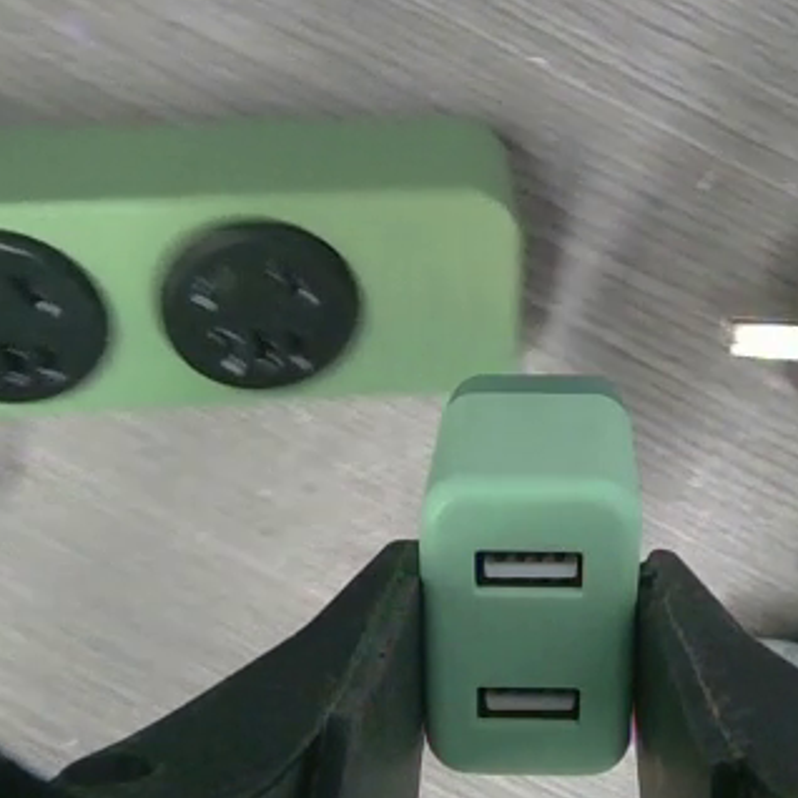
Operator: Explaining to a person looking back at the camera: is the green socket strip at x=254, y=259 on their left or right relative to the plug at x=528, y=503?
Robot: right
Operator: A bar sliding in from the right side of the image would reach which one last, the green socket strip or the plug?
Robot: the green socket strip
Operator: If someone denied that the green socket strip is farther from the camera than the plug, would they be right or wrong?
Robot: wrong
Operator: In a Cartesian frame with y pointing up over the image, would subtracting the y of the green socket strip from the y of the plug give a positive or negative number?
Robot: negative
